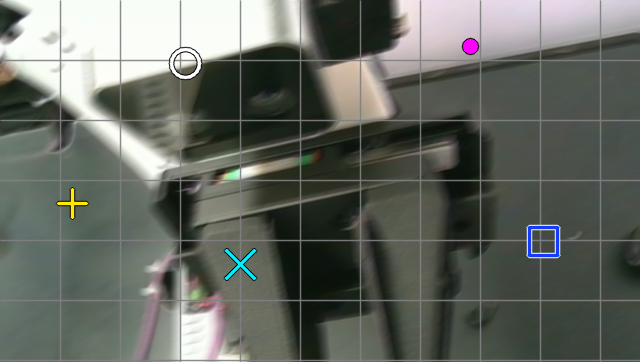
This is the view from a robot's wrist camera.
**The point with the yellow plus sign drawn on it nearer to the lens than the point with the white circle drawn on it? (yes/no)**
no

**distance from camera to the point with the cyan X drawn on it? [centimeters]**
13.1cm

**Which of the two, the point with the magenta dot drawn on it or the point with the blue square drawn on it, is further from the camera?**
the point with the magenta dot drawn on it

